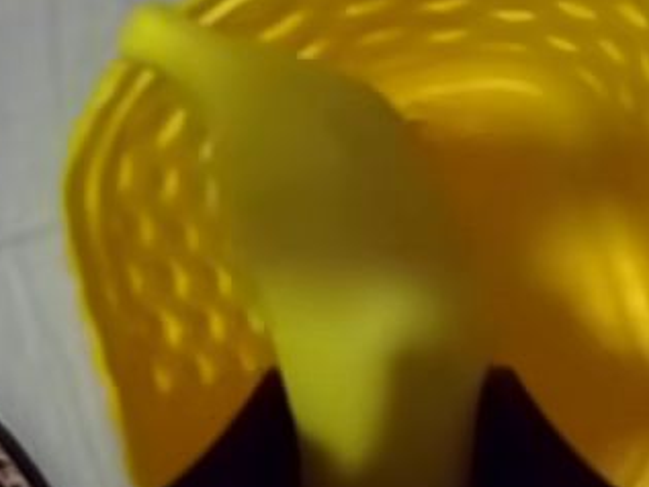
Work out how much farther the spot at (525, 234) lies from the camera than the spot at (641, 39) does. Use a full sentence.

Taking the spot at (641, 39) as the reference, the spot at (525, 234) is farther away by 5 centimetres.

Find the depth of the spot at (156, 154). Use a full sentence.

In camera coordinates, the spot at (156, 154) has a depth of 23 centimetres.

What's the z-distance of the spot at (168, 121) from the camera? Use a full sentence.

The spot at (168, 121) is at a depth of 23 centimetres.

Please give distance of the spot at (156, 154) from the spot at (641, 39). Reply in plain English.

Straight-line distance, the spot at (156, 154) to the spot at (641, 39): 15 centimetres.

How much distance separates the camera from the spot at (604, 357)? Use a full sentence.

The distance from the camera to the spot at (604, 357) is 27 centimetres.

